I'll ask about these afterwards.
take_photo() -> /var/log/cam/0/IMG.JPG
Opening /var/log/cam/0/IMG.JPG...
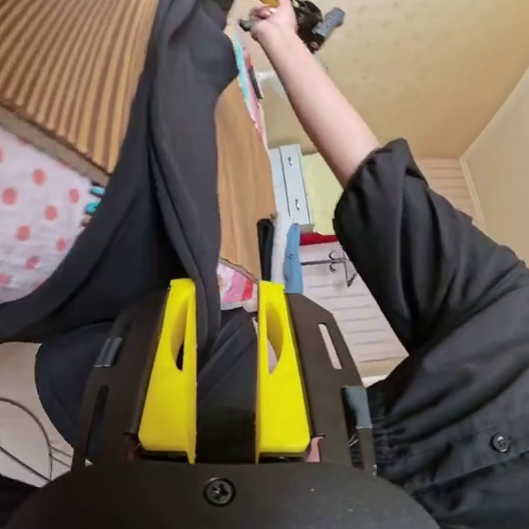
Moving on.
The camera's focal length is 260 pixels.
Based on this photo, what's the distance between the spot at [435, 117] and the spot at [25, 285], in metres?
4.05 meters
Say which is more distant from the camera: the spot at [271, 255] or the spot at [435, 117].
The spot at [435, 117]
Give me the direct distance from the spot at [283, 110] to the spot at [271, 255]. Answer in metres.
2.29 meters
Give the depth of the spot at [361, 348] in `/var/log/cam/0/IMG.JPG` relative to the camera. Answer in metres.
3.52 meters
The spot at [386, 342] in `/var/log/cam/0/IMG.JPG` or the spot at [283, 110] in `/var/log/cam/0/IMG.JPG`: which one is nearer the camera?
The spot at [283, 110] in `/var/log/cam/0/IMG.JPG`
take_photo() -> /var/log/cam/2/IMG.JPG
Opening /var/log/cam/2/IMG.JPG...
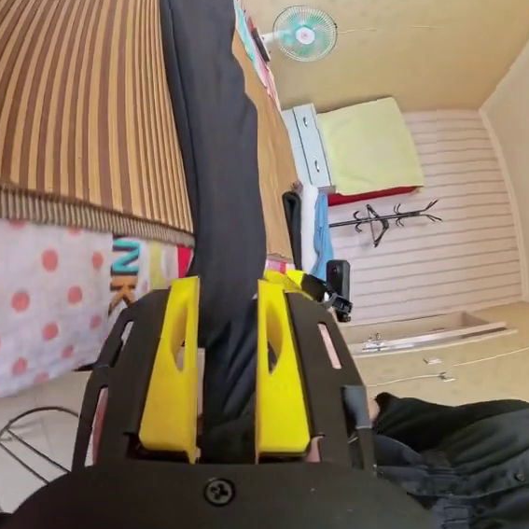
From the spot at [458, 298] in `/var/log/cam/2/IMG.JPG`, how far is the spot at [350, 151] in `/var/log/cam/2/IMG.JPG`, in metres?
2.47 meters
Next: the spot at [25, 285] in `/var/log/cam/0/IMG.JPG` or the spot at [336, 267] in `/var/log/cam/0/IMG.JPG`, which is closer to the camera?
The spot at [25, 285] in `/var/log/cam/0/IMG.JPG`
